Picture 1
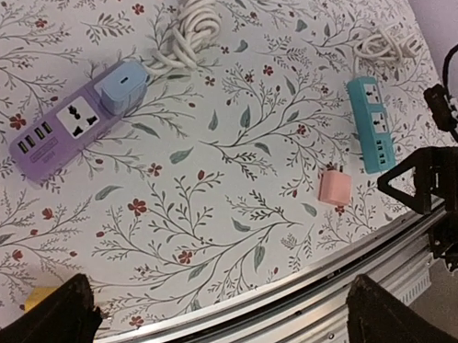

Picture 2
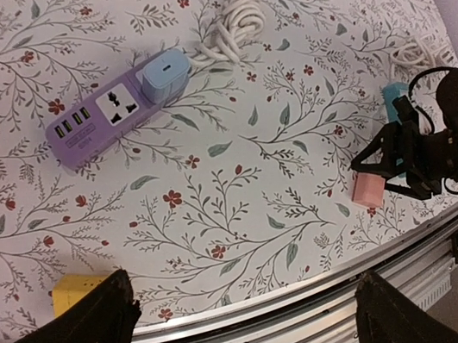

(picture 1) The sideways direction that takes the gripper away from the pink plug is left.
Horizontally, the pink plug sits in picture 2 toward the right.
